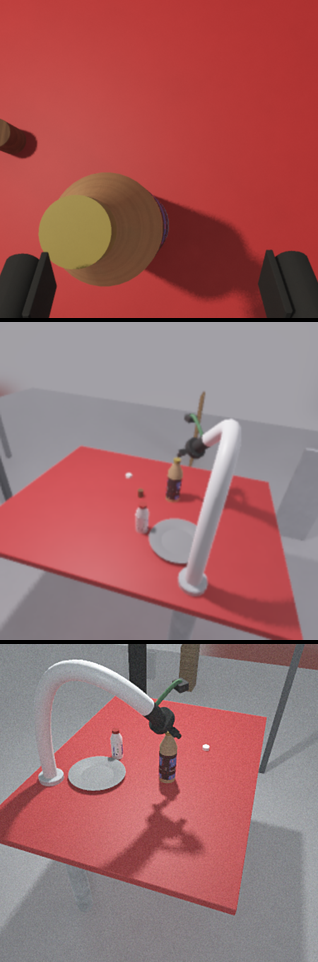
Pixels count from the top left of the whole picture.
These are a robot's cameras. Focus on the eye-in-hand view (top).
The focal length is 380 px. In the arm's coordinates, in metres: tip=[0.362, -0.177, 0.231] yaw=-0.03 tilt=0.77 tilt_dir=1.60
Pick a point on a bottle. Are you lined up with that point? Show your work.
Bottle: at (94, 229)
Where the gripper would land if lowered vertically: (172, 237)
Gap right in the image ≈ -0.026 m
Gap up in the image ≈ 0.013 m
Image right, in the arm's axes = (cos(yaw), sin(yaw)) = (cos(-0.03), sin(-0.03)) = (1.000, -0.030)
Image up, in the arm's axes = (-sin(yaw), cos(yaw)) = (0.030, 1.000)
Move = gap right · image right + gap up · image up = -0.026 · (1.000, -0.030) + 0.013 · (0.030, 1.000) = (-0.026, 0.014) m
Target = tip + move = (0.362, -0.177) + (-0.026, 0.014) = (0.336, -0.163) m
Distance to move = √((-0.026)² + 0.014²) = 0.030 m
Lined up (within 0.02 m)? 0.030 ≥ 0.02, so no
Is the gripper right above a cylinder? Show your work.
Cylinder: at (3, 136)
Where the gripper would land if lowered vertically: (172, 237)
Gap right in the image ≈ -0.149 m
Gap up in the image ≈ 0.092 m
Image right, in the arm's axes = (cos(yaw), sin(yaw)) = (cos(-0.03), sin(-0.03)) = (1.000, -0.030)
Image up, in the arm's axes = (-sin(yaw), cos(yaw)) = (0.030, 1.000)
Move = gap right · image right + gap up · image up = -0.149 · (1.000, -0.030) + 0.092 · (0.030, 1.000) = (-0.146, 0.096) m
Target = tip + move = (0.362, -0.177) + (-0.146, 0.096) = (0.216, -0.081) m
Distance to move = √((-0.146)² + 0.096²) = 0.175 m
Lined up (within 0.02 m)? 0.175 ≥ 0.02, so no
